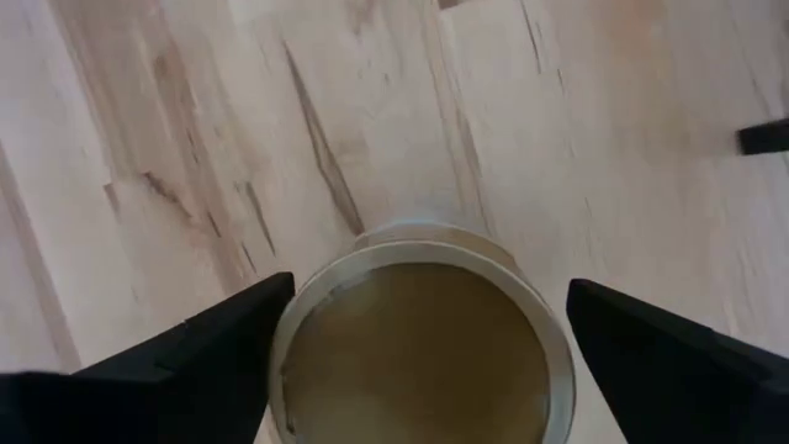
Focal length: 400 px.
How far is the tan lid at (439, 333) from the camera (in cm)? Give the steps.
True span ≈ 5.3 cm
Edge pixels: (275, 333), (564, 333)
Apparent span = 564 - 275 = 289 px
Distance from the camera = focal length · true span / apparent span = 400 · 5.3 / 289 = 7.3 cm
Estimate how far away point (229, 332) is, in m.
0.073
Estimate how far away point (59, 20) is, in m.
0.187
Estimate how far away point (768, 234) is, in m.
0.169
